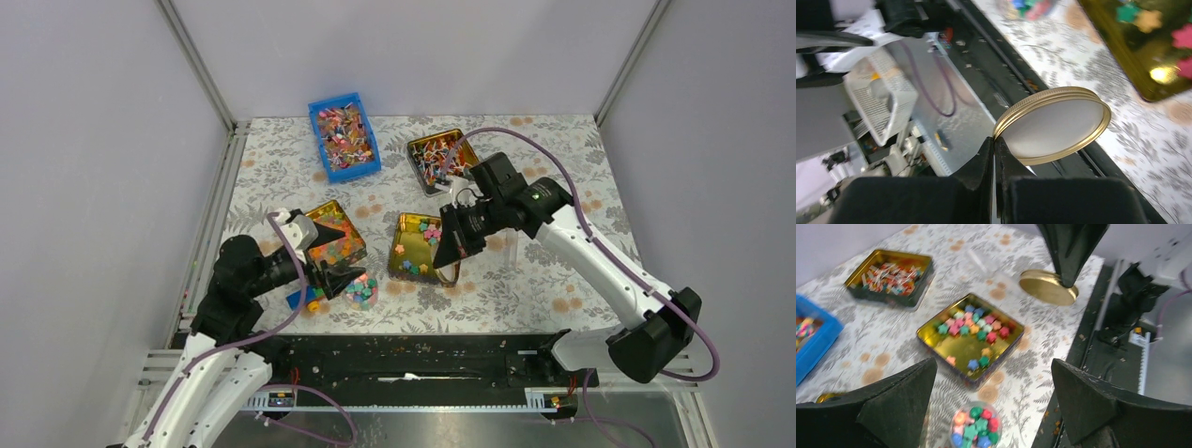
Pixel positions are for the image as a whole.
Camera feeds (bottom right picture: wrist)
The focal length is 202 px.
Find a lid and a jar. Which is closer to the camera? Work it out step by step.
Lid: pixel (1048, 287), depth ≈ 25.2 cm
Jar: pixel (976, 429), depth ≈ 32.8 cm
Comparison: 25.2 < 32.8
Answer: lid
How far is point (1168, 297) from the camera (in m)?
0.606
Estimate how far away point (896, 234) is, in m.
0.716
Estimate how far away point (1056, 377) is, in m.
0.136
